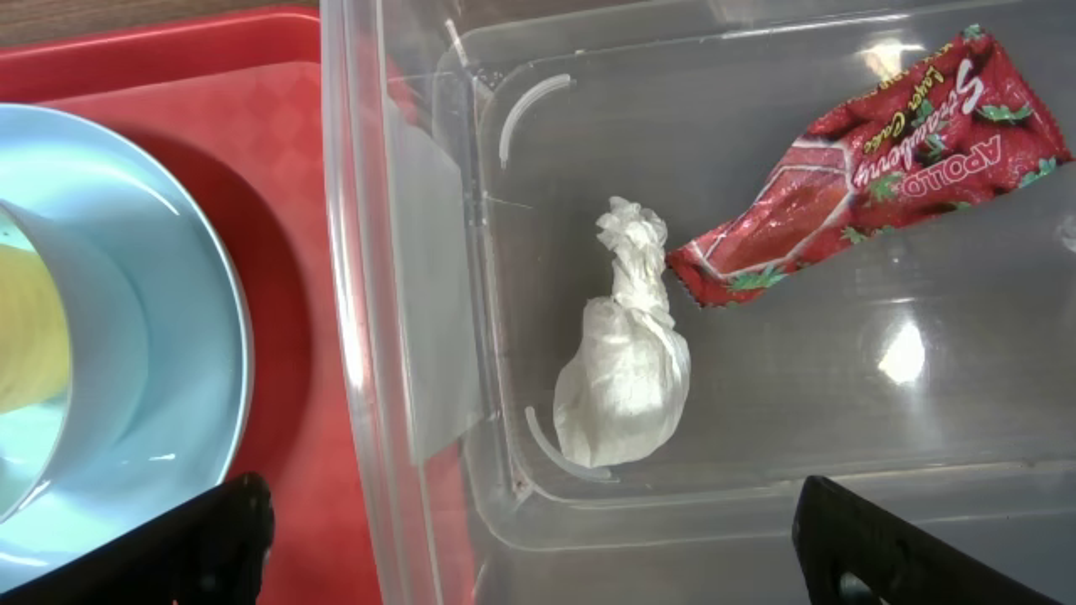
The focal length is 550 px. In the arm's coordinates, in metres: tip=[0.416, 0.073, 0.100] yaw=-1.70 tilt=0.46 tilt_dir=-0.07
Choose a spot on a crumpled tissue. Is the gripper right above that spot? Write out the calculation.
Crumpled tissue: at (622, 378)
Going straight down, the gripper lands at: (542, 404)
Error right in the image ≈ 0.024 m
Error up in the image ≈ 0.014 m
Image right, in the arm's axes = (cos(yaw), sin(yaw)) = (cos(-1.70), sin(-1.70)) = (-0.129, -0.992)
Image up, in the arm's axes = (-sin(yaw), cos(yaw)) = (0.992, -0.129)
Move = error right × image right + error up × image up = 0.024 × (-0.129, -0.992) + 0.014 × (0.992, -0.129) = (0.011, -0.026) m
Target = tip + move = (0.416, 0.073) + (0.011, -0.026) = (0.427, 0.047) m
Length of the move = √(0.011² + (-0.026)²) = 0.028 m
Lined up (within 0.02 m)? 0.028 ≥ 0.02, so no
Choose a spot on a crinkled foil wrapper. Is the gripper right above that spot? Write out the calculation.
Crinkled foil wrapper: at (858, 160)
Going straight down, the gripper lands at: (542, 404)
Error right in the image ≈ 0.105 m
Error up in the image ≈ 0.086 m
Image right, in the arm's axes = (cos(yaw), sin(yaw)) = (cos(-1.70), sin(-1.70)) = (-0.129, -0.992)
Image up, in the arm's axes = (-sin(yaw), cos(yaw)) = (0.992, -0.129)
Move = error right × image right + error up × image up = 0.105 × (-0.129, -0.992) + 0.086 × (0.992, -0.129) = (0.072, -0.115) m
Target = tip + move = (0.416, 0.073) + (0.072, -0.115) = (0.488, -0.042) m
Length of the move = √(0.072² + (-0.115)²) = 0.136 m
Lined up (within 0.02 m)? 0.136 ≥ 0.02, so no
